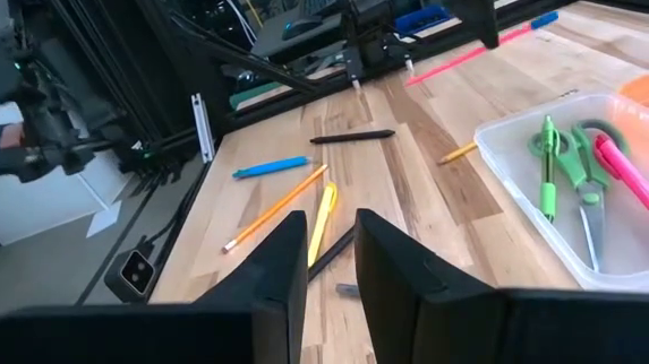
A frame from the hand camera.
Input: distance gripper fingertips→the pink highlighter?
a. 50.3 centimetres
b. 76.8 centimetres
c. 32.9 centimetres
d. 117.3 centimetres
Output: c.
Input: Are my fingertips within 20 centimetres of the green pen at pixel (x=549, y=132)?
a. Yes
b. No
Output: b.
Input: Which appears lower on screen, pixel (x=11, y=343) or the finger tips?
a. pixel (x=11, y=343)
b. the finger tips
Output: a.
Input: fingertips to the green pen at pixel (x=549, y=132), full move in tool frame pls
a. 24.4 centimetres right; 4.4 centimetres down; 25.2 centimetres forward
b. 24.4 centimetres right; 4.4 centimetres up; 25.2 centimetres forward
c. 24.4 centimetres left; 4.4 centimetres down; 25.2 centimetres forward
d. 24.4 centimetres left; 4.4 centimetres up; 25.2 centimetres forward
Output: a.
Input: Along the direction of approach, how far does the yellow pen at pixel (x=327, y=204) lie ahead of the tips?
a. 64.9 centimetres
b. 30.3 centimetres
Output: b.
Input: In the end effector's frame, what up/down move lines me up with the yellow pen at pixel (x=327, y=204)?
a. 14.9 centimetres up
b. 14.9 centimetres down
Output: b.
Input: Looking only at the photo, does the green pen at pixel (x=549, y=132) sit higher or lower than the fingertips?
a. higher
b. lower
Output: a.
